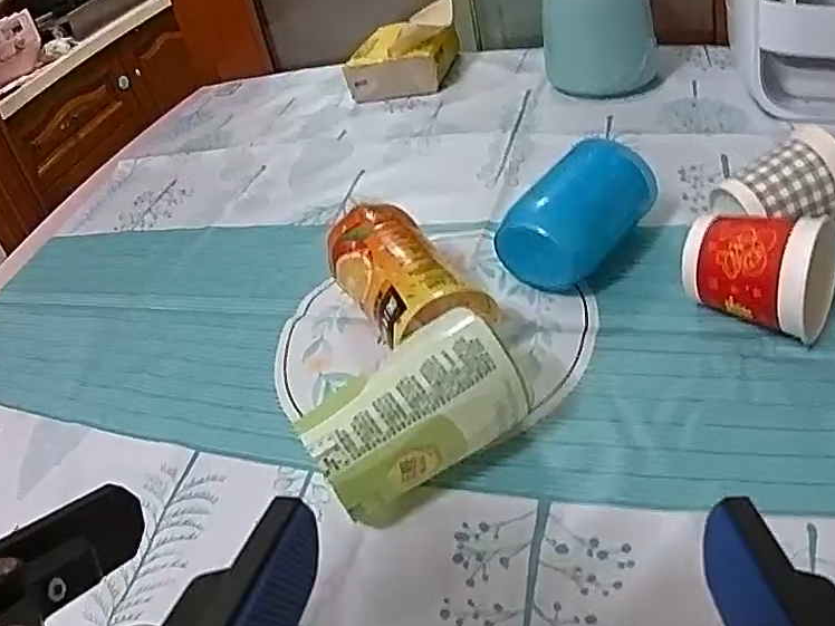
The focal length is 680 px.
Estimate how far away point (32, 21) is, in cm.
129.2
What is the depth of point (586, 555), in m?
0.292
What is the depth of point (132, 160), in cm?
71.5
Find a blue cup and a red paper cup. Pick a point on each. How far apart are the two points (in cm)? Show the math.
Blue cup: at (560, 230), depth ≈ 39.5 cm
Red paper cup: at (765, 270), depth ≈ 33.9 cm
Offset across the image ≈ 10.7 cm
Depth offset = 39.5 - 33.9 = 5.6 cm
Straight-line distance = √(offset across the image² + depth offset²) = √(10.7² + 5.6²) = 12.1 cm
